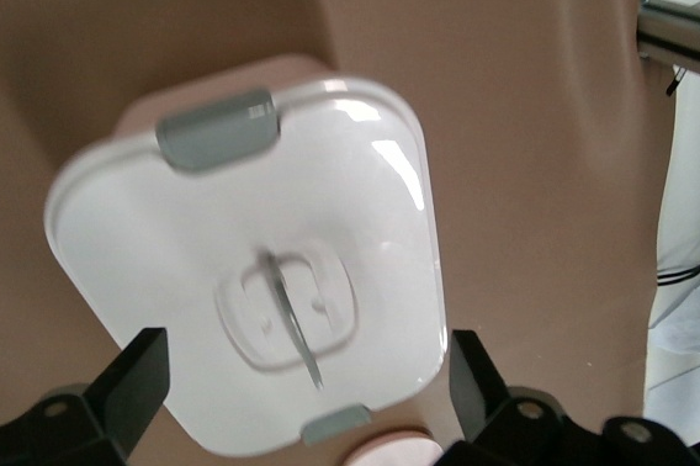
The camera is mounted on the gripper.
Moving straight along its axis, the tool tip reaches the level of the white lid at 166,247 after 12.9 cm.
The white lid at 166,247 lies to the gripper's left.
